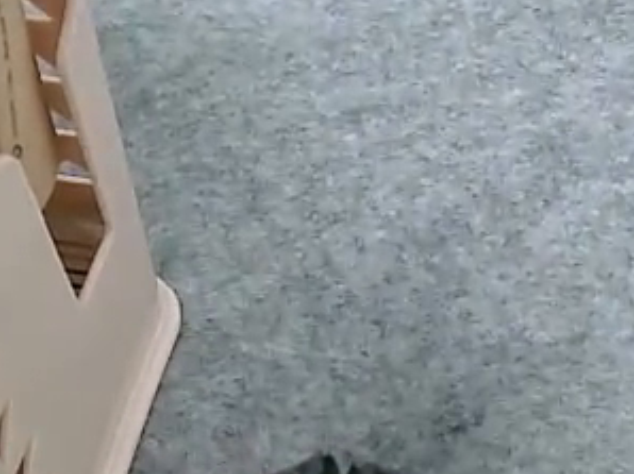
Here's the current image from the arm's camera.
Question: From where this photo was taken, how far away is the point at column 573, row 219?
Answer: Approx. 11.3 in.

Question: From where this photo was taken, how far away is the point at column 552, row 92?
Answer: Approx. 12.7 in.

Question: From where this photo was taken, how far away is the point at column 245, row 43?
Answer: Approx. 13.6 in.

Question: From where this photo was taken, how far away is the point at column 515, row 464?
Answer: Approx. 9.4 in.

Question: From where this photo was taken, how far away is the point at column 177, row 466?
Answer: Approx. 9.5 in.

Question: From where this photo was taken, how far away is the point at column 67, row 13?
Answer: Approx. 7.4 in.

